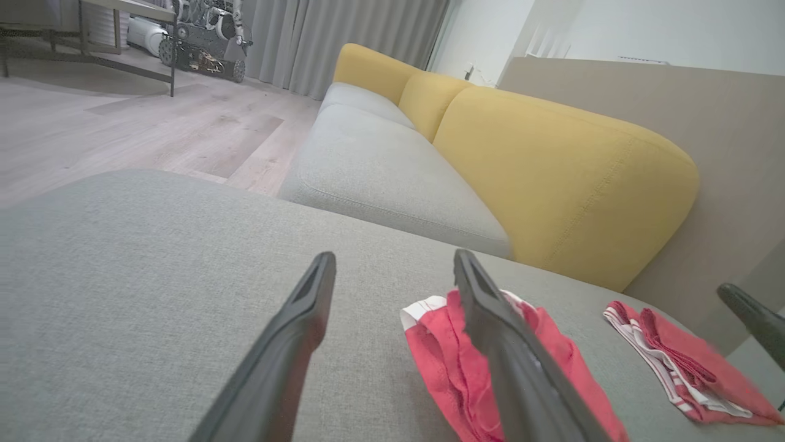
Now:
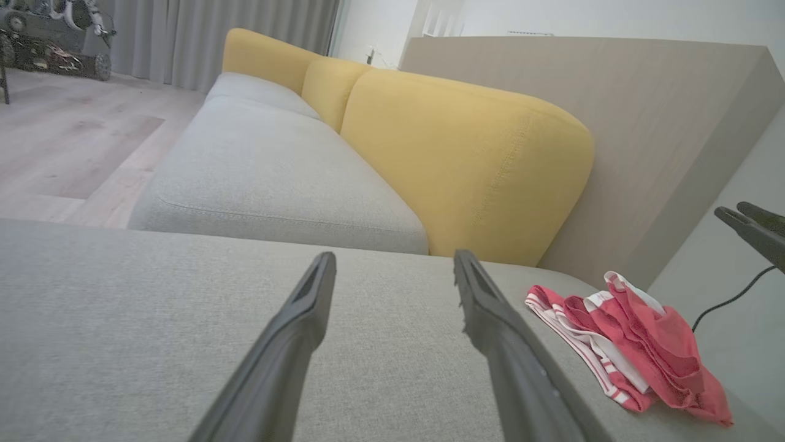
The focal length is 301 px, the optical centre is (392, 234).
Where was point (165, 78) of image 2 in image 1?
[284, 83]
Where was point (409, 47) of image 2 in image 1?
[510, 66]
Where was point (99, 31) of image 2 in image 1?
[240, 41]
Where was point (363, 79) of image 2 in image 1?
[461, 95]
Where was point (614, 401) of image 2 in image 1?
[678, 409]
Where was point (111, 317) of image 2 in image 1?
[303, 253]
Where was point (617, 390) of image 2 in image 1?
[681, 400]
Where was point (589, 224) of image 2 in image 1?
[684, 259]
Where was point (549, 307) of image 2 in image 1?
[627, 321]
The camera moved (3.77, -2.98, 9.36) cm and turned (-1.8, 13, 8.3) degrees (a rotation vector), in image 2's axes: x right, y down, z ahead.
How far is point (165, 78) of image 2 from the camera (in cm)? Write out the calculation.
In image 1: (284, 83)
Lens distortion: too large to triangulate
Depth by eye ~ 280.6 cm
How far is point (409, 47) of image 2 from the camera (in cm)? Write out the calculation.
In image 1: (510, 66)
Lens distortion: small
Without the rotation = (510, 66) rotated by (1.8, -13, -8.3) degrees = (413, 52)
Disparity in y = 52 - 47 = 5 px, too small to triangulate
Depth by eye ~ 165.1 cm
